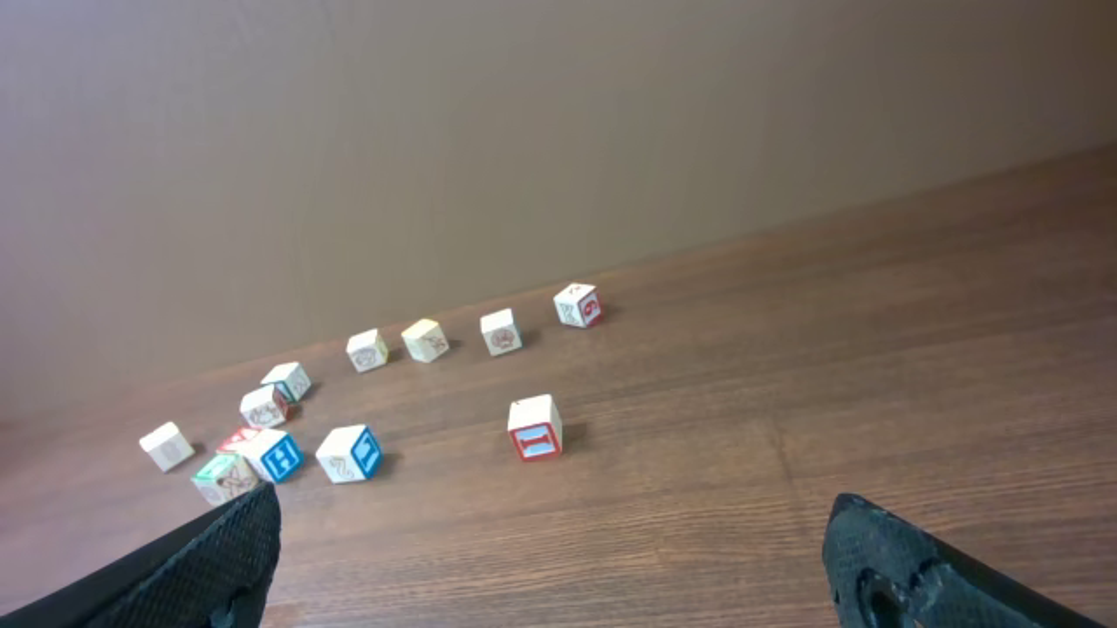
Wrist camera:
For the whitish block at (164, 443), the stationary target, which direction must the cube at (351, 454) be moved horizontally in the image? left
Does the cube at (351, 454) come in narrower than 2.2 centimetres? Nope
